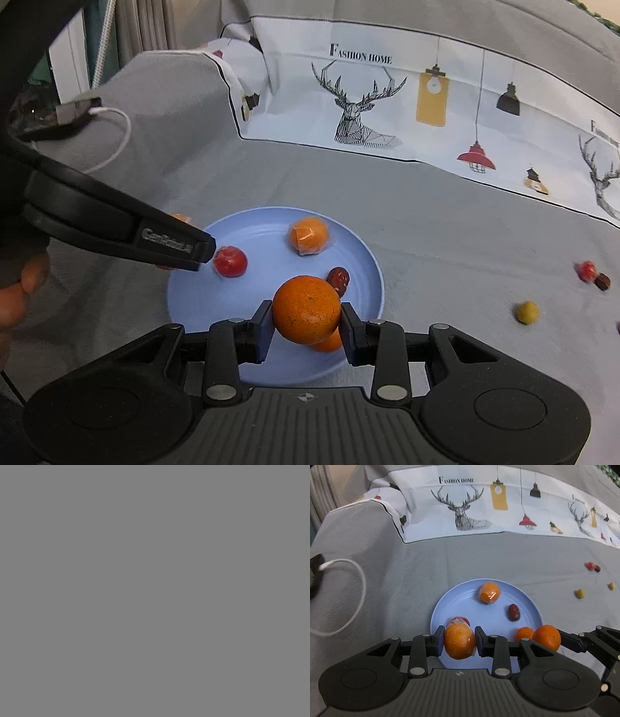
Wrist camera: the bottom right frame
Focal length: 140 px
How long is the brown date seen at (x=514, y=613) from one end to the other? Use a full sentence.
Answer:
Based on the photo, the length of the brown date seen at (x=514, y=613) is estimated at 3.2cm.
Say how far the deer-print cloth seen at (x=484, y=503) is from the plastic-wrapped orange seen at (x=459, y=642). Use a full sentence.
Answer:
The segment joining the deer-print cloth seen at (x=484, y=503) and the plastic-wrapped orange seen at (x=459, y=642) has a length of 49.3cm.
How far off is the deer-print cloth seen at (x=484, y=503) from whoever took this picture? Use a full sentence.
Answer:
As far as I can tell, the deer-print cloth seen at (x=484, y=503) is 43.9cm from the camera.
